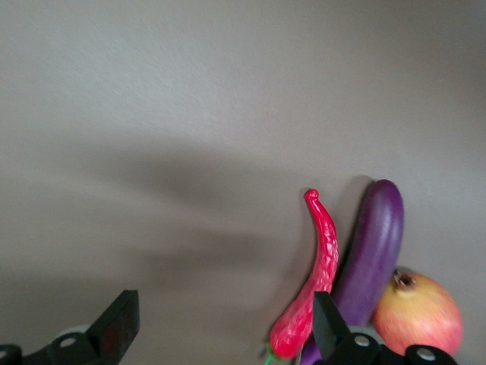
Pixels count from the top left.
For the fingertips to be even with the eggplant, the arm must advance 10.1 centimetres.
For the fingertips to be even with the red chili pepper, the arm must advance 10.0 centimetres.
The alignment correction needed for the red chili pepper in the end effector's frame is 5.4 centimetres to the right and 7.9 centimetres down.
